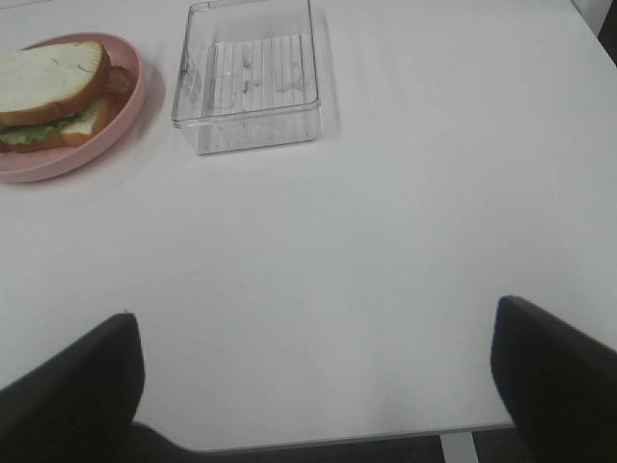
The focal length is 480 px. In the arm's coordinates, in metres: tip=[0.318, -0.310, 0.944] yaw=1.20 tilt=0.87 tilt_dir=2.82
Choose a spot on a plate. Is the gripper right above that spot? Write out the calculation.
Plate: pixel (33, 166)
Where the gripper would land: (321, 427)
Error right in the picture ≈ -0.254 m
Error up in the picture ≈ 0.221 m
Picture right, in the arm's axes = (cos(yaw), sin(yaw)) = (cos(1.20), sin(1.20)) = (0.362, 0.932)
Picture up, in the arm's axes = (-sin(yaw), cos(yaw)) = (-0.932, 0.362)
Move = error right × picture right + error up × picture up = -0.254 × (0.362, 0.932) + 0.221 × (-0.932, 0.362) = (-0.298, -0.157) m
Goal = tip + move = (0.318, -0.310) + (-0.298, -0.157) = (0.020, -0.467) m
Length of the move = √((-0.298)² + (-0.157)²) = 0.337 m
Lined up (within 0.02 m)? 0.337 ≥ 0.02, so no
